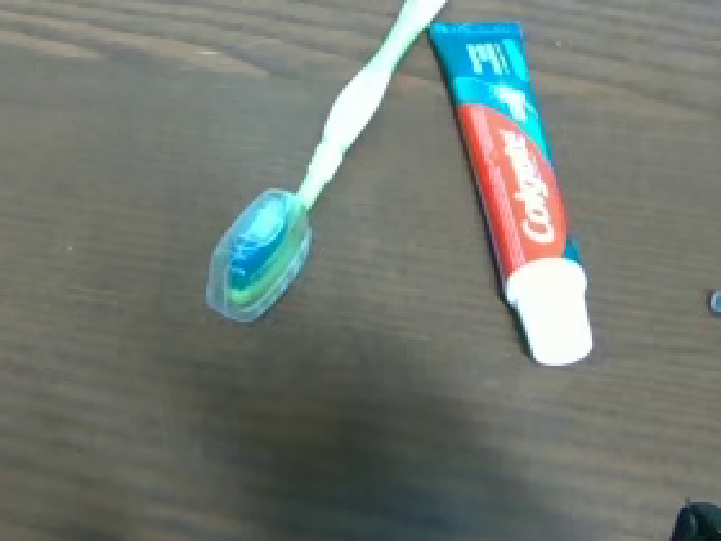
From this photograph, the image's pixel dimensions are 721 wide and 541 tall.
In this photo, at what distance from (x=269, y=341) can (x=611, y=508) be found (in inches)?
3.88

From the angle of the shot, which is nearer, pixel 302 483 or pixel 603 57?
pixel 302 483

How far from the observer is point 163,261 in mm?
248

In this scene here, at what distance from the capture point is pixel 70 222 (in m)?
0.25

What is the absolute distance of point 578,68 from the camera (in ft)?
1.06

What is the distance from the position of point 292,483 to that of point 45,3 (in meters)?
0.21

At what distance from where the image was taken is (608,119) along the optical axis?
30.8cm

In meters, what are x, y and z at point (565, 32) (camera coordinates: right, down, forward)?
(0.077, -0.092, 0.334)

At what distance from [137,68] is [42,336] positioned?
115 millimetres

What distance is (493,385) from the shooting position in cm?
23.8

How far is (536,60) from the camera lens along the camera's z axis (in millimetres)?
322

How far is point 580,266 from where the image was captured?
24.5 cm

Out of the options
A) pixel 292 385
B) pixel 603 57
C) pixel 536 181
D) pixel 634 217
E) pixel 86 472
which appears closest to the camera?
pixel 86 472

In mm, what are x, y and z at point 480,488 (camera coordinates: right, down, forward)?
(30, 56, 220)

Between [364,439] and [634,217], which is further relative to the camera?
[634,217]

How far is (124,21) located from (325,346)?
0.16 m

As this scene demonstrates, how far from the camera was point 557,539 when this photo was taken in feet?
0.70

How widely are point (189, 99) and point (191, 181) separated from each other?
0.04m

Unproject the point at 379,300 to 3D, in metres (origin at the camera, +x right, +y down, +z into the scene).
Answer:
(0.005, 0.009, 0.250)

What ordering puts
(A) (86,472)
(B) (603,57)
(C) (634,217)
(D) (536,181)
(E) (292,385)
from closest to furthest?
(A) (86,472) < (E) (292,385) < (D) (536,181) < (C) (634,217) < (B) (603,57)

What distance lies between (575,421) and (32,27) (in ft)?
0.77

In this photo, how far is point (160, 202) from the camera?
0.26 m

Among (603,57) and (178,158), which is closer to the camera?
(178,158)
